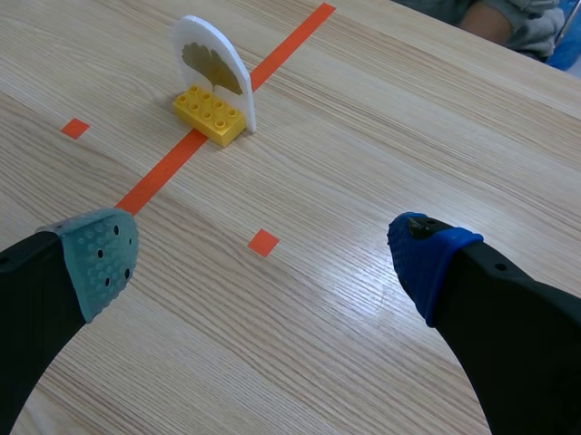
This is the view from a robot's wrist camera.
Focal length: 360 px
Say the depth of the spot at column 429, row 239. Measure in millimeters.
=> 97 mm
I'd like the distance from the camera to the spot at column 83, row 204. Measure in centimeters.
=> 30.5 cm
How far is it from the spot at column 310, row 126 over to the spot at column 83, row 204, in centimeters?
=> 22.3 cm
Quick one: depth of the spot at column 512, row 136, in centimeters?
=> 38.3 cm
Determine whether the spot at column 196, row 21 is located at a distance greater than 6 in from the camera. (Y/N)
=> Y
